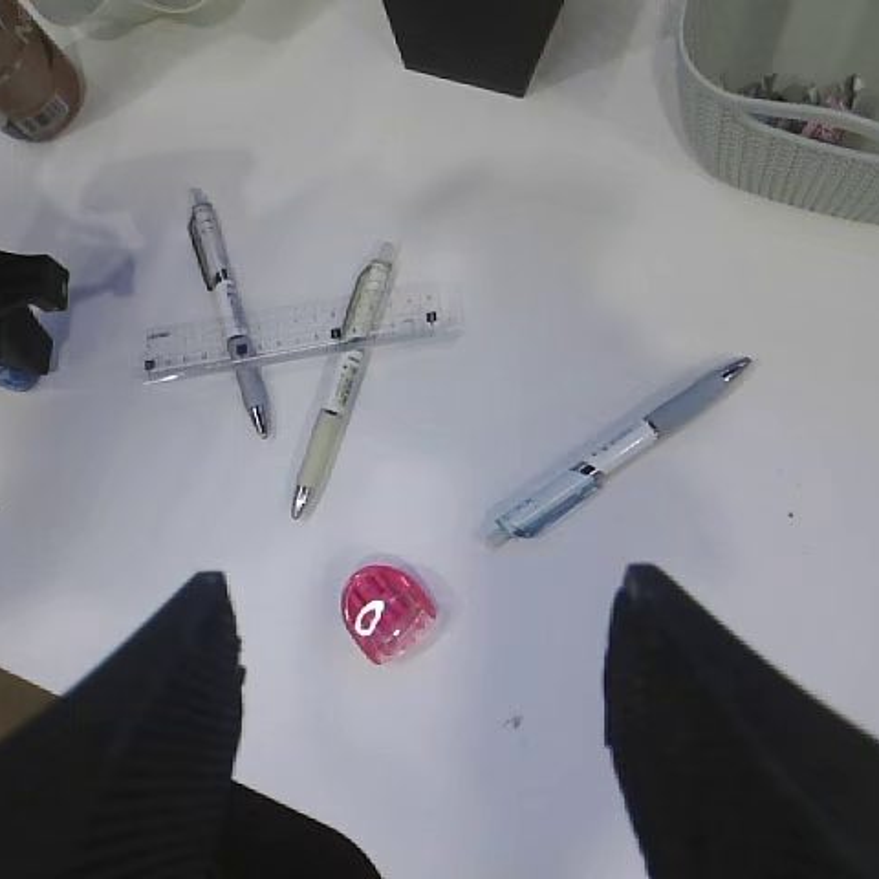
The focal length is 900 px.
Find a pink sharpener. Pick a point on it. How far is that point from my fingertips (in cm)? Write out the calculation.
Where the fingertips would meet: pixel (415, 592), depth ≈ 12.1 cm
Pink sharpener: pixel (390, 616), depth ≈ 40.4 cm
Forward = object depth - fingertip depth = 40.4 - 12.1 = 28.3 cm
Right of the fingertips ≈ -1.4 cm
Down from the fingertips ≈ 7.0 cm
Straight-line distance = sqrt(forward^2 + right^2 + down^2) = sqrt(28.3^2 + (-1.4)^2 + 7.0^2) = 29.2 cm
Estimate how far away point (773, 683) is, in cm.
8.8
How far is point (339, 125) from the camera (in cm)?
50.0
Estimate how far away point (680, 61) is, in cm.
37.6
